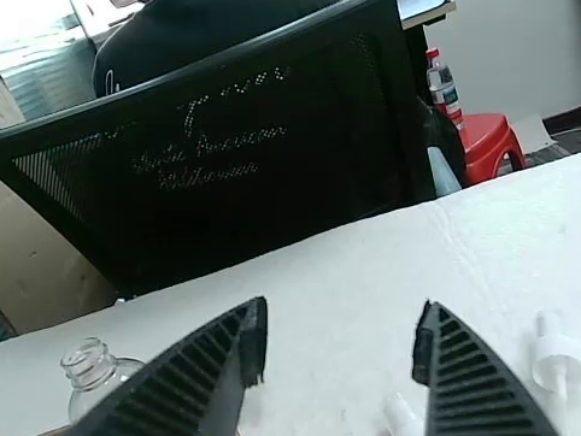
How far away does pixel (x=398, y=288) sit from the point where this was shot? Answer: approx. 385 millimetres
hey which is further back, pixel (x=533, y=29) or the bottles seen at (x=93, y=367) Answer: pixel (x=533, y=29)
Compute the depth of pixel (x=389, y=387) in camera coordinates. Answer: approx. 306 millimetres
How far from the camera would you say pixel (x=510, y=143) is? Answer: approx. 1563 millimetres
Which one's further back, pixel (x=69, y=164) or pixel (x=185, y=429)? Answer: pixel (x=69, y=164)
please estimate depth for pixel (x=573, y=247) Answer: approx. 358 millimetres
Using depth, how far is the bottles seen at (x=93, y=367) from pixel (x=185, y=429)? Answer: approx. 155 millimetres
